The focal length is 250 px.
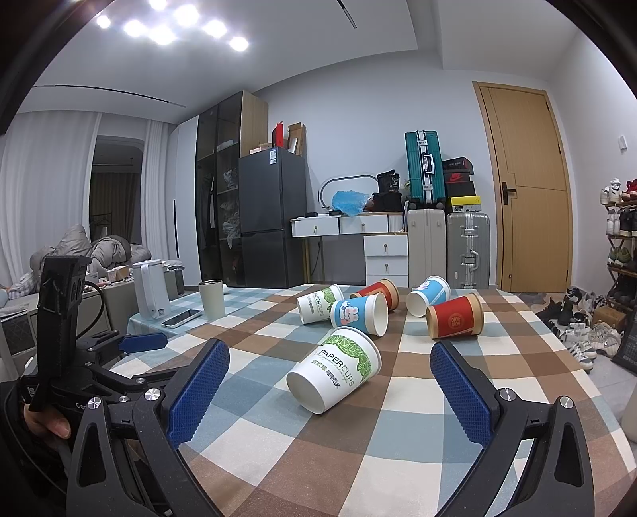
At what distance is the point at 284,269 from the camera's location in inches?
86.54

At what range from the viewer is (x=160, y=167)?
2.591 metres

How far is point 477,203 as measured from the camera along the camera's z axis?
63.65 inches

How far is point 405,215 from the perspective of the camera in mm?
1818

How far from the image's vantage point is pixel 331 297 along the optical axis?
0.468 m

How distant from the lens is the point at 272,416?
0.217 m

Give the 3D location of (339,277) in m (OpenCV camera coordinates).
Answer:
(0.103, 0.019, 2.472)

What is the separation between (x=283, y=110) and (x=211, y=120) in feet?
2.974

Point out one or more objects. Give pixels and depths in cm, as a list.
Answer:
- white kettle [152, 290]: 74.5 cm

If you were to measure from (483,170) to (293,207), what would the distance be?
1896 mm

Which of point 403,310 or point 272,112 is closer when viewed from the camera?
point 403,310

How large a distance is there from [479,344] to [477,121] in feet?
8.142

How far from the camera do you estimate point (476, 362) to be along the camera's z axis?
27.6 centimetres

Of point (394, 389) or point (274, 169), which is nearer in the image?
point (394, 389)

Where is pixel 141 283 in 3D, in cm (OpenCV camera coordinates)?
(-70.9, 3.1, 72.1)

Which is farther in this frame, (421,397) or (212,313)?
(212,313)

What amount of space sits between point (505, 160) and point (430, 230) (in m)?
1.221

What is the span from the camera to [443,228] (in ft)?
5.477
